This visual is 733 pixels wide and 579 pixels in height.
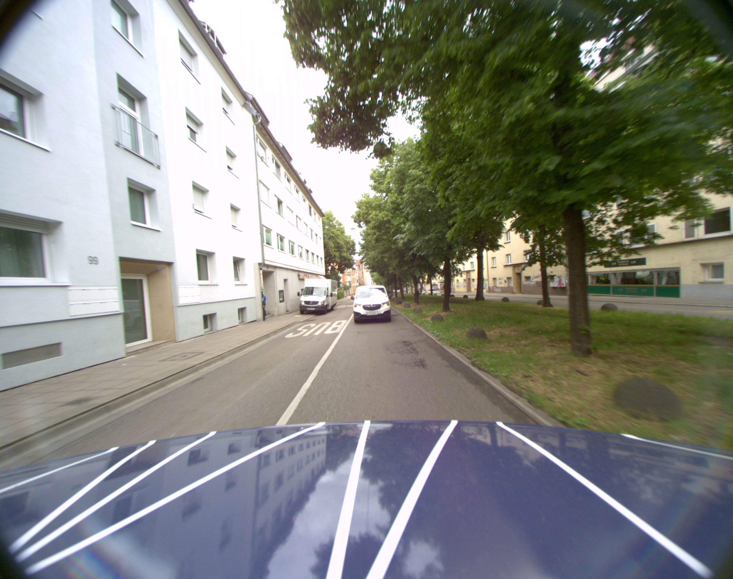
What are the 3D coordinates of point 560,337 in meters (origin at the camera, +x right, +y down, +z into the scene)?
(4.66, 1.08, 6.22)

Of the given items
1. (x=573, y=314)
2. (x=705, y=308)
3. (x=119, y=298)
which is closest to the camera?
(x=573, y=314)

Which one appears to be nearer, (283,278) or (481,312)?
(481,312)

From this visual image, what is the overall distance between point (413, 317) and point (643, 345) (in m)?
8.75

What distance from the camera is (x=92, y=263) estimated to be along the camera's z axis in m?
6.29

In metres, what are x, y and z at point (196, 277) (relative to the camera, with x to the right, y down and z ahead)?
(-6.74, -0.59, 10.09)

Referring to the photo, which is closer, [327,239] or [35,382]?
[35,382]

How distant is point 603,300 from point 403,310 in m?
14.3

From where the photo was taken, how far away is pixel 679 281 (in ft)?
50.3

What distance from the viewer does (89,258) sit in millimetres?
6277

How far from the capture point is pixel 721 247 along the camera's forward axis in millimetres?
13420

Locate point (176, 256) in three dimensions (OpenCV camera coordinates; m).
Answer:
(-6.78, -1.25, 9.12)

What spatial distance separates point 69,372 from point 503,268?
39.4 meters

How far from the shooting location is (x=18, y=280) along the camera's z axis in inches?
215

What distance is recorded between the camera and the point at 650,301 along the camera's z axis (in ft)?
51.9

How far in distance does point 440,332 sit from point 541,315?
492 cm

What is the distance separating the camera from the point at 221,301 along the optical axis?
11.7 metres

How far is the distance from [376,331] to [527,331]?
5.20 metres

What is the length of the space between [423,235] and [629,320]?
7076 mm

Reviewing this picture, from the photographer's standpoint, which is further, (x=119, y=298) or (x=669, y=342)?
(x=119, y=298)

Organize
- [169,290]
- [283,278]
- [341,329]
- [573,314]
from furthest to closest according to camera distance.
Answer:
[283,278]
[341,329]
[169,290]
[573,314]

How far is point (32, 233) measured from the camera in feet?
17.9

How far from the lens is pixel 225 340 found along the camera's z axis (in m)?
9.68
